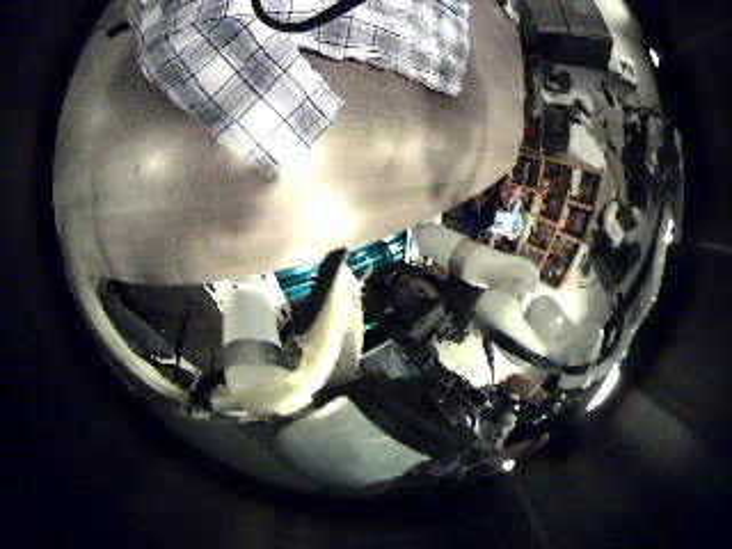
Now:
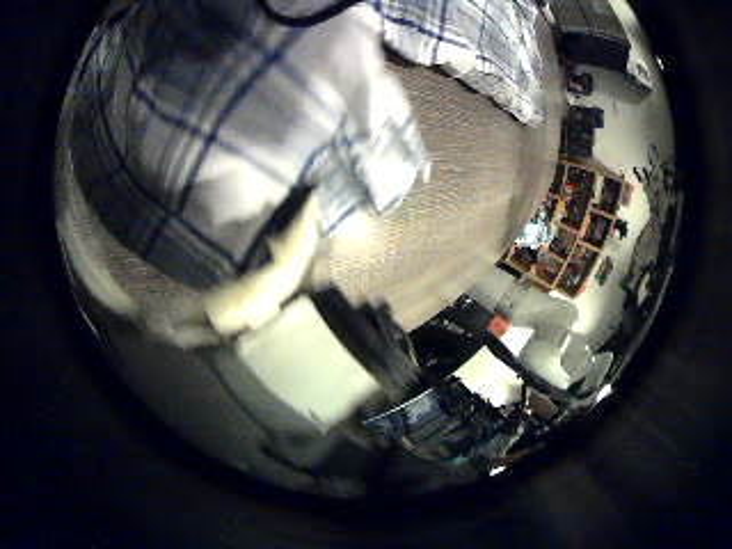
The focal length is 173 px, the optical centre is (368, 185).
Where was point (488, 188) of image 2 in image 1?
[398, 131]
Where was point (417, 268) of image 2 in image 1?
[342, 172]
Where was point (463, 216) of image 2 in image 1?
[375, 144]
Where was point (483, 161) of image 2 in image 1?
[388, 110]
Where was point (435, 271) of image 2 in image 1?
[360, 182]
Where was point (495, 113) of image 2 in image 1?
[397, 81]
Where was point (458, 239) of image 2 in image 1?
[375, 162]
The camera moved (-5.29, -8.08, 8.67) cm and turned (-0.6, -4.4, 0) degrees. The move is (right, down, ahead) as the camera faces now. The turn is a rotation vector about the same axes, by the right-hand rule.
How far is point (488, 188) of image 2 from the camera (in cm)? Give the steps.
In image 1: (398, 131)
Lens distortion: too large to triangulate
Estimated depth ≈ 14.3 cm
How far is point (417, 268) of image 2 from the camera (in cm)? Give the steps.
In image 1: (342, 172)
Lens distortion: too large to triangulate
Estimated depth ≈ 12.2 cm
